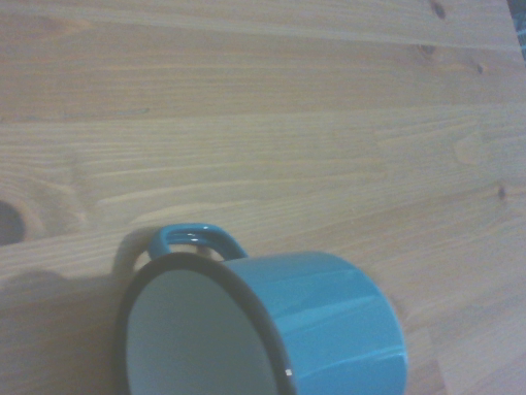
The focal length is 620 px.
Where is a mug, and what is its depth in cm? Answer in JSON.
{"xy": [281, 348], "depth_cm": 19.0}
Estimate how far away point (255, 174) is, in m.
0.32
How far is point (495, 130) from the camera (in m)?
0.49
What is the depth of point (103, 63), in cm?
27.8
